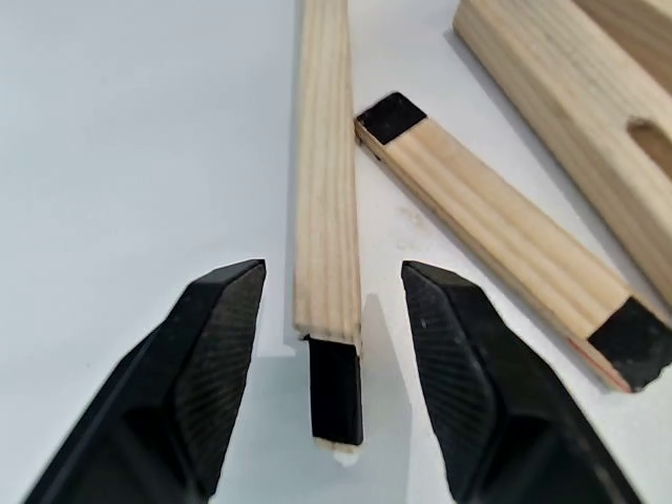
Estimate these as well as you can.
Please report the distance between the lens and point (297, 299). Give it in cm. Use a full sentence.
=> The estimated depth of point (297, 299) from the camera is 11.1 cm.
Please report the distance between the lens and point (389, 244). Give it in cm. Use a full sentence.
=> The estimated depth of point (389, 244) from the camera is 12.7 cm.
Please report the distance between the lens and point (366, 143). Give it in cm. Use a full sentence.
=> The estimated depth of point (366, 143) from the camera is 14.3 cm.
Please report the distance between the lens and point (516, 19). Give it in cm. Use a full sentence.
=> The estimated depth of point (516, 19) from the camera is 14.0 cm.
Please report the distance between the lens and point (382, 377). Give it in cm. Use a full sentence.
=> The estimated depth of point (382, 377) from the camera is 11.0 cm.
